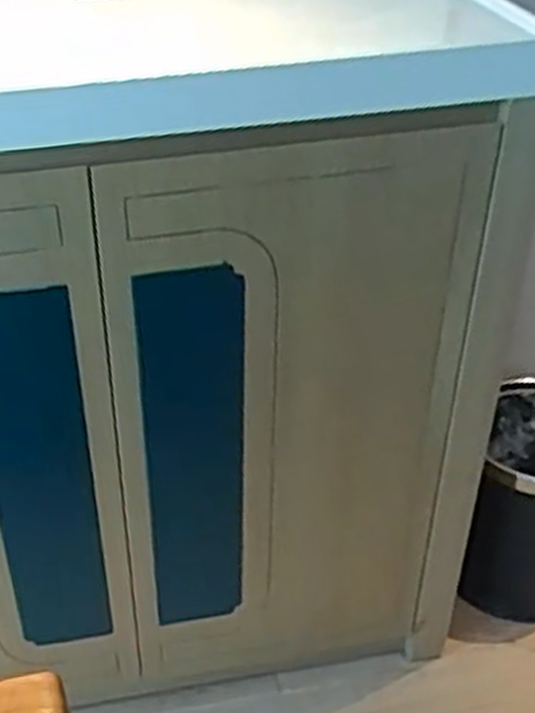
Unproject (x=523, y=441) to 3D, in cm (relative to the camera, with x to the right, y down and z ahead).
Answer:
(37.8, 12.7, 138.2)

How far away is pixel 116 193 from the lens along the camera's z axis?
2.472 ft

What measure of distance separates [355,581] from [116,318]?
18.07 inches

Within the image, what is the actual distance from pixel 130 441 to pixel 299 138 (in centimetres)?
37.6

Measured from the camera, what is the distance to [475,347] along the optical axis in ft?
3.205

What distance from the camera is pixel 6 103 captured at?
691 millimetres

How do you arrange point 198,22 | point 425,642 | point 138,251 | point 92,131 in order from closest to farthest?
point 92,131
point 138,251
point 198,22
point 425,642

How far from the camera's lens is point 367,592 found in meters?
1.092

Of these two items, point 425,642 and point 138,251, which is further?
point 425,642

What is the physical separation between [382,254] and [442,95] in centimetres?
15.3

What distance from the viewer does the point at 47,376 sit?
2.856ft

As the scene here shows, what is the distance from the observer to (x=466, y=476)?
109.1 cm

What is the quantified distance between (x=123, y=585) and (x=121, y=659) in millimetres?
118

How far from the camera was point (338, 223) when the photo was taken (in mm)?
832

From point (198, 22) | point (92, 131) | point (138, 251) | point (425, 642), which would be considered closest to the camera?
point (92, 131)

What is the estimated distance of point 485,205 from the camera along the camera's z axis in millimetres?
876

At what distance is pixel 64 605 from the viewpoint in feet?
3.429

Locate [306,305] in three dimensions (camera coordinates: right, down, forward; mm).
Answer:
(37, -49, 881)

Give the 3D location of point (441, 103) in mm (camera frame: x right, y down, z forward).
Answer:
(146, -215, 791)

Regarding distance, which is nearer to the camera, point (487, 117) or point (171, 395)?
point (487, 117)

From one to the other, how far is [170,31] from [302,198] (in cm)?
28.4

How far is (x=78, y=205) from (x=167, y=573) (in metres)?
0.498
